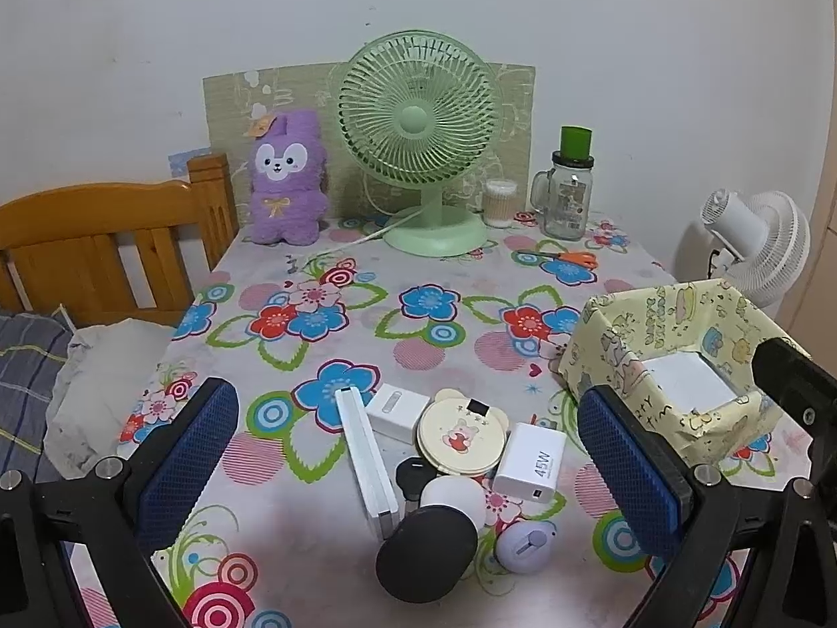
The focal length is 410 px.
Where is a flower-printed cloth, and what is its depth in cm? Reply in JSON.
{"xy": [269, 569], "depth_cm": 21.2}
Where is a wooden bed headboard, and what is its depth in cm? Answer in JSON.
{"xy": [58, 236], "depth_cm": 66.9}
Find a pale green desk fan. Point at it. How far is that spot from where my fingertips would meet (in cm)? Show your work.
Where the fingertips would meet: pixel (404, 371), depth ≈ 13.1 cm
Pale green desk fan: pixel (417, 98), depth ≈ 47.0 cm
Ahead = object depth - fingertip depth = 47.0 - 13.1 = 33.9 cm
Right of the fingertips ≈ 1.5 cm
Down from the fingertips ≈ -23.7 cm
Distance = sqrt(ahead^2 + right^2 + down^2) = sqrt(33.9^2 + 1.5^2 + (-23.7)^2) = 41.4 cm
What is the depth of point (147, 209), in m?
0.672
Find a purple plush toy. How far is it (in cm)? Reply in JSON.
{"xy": [287, 203], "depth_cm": 62.7}
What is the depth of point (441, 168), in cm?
52.8
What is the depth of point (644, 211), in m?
0.806
